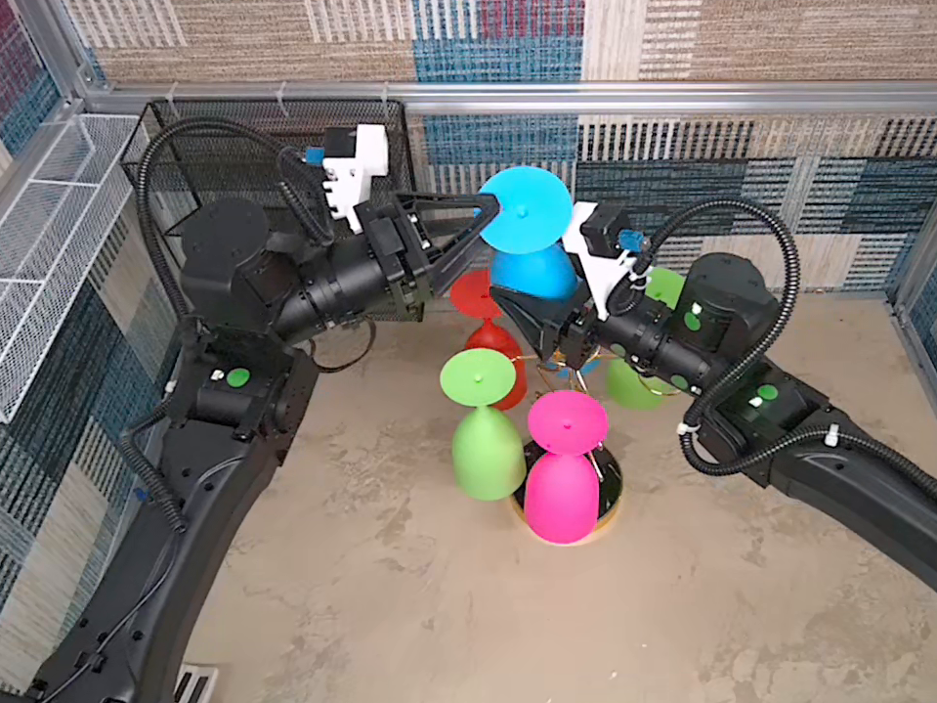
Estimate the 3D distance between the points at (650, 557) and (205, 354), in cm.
62.7
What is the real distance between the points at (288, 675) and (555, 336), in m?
0.547
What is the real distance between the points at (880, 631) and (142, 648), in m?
0.806
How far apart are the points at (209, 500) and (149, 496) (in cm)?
3.8
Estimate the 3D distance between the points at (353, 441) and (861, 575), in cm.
69.8
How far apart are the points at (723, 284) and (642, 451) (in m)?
0.541
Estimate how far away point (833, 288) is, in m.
1.261
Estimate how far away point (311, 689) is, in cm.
85.1
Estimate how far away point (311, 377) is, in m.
0.542
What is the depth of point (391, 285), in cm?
52.0
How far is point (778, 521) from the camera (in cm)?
97.4
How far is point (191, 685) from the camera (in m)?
0.825
